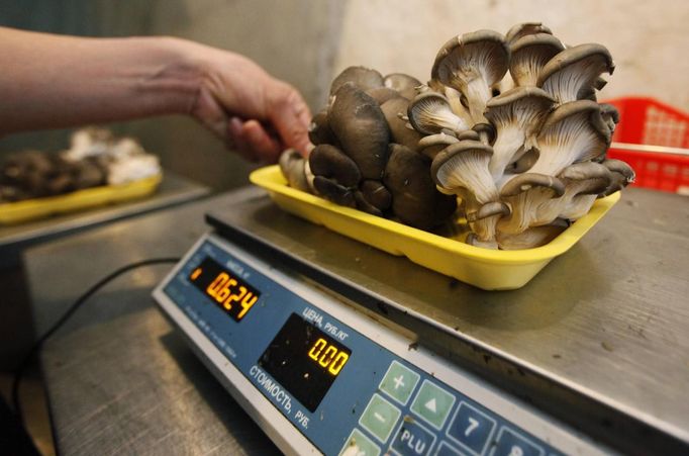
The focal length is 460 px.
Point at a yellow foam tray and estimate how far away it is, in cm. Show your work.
Location: (425, 241)
Edges: (250, 177), (562, 253)
Apparent size = √((562 - 250)² + (253 - 177)²) = 321 px
Real size ≈ 20.4 cm
Distance = focal length · real size / apparent size = 460 · 20.4 / 321 = 29.2 cm
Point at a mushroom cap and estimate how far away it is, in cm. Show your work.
Location: (361, 129)
Edges: (342, 85), (379, 178)
Apparent size = √((379 - 342)² + (178 - 85)²) = 100 px
Real size ≈ 6.7 cm
Distance = focal length · real size / apparent size = 460 · 6.7 / 100 = 30.8 cm
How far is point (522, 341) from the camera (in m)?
0.247
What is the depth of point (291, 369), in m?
0.304
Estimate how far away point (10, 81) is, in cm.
44.7
